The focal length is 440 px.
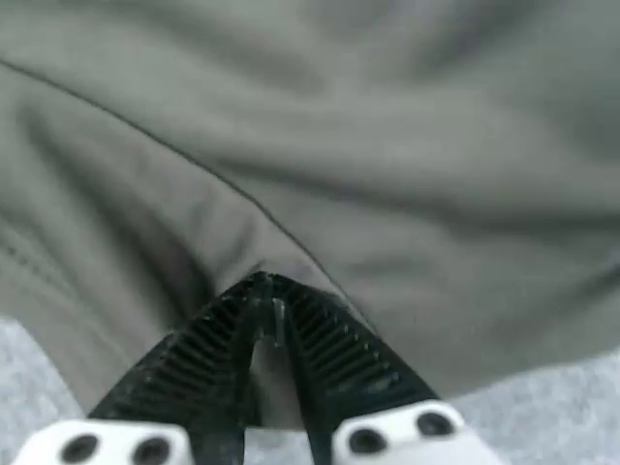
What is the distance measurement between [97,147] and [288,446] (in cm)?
11.3

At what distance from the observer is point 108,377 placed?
0.138m

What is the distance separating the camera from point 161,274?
0.425 feet

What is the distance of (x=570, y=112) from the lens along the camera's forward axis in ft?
0.372

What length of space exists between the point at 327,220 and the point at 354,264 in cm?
1.6

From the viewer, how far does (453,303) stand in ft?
0.430

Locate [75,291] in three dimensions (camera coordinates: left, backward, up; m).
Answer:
(0.067, -0.129, -0.019)

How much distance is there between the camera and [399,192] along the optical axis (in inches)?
4.69

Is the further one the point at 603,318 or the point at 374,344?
the point at 603,318

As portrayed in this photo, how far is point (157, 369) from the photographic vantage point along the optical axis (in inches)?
3.61

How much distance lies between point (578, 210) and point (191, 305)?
113mm

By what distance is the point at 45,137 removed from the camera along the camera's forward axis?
11.5 centimetres

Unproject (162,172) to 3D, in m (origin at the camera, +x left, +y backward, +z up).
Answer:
(0.039, -0.119, 0.014)

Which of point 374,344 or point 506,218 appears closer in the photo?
point 374,344

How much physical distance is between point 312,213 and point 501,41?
64 mm

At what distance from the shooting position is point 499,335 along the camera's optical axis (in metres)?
0.133

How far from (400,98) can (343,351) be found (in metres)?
0.065

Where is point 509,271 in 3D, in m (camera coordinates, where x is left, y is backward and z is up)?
(-0.059, -0.129, -0.013)

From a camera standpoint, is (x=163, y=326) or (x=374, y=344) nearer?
(x=374, y=344)

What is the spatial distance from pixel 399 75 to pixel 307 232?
0.048 m

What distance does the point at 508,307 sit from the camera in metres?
0.131
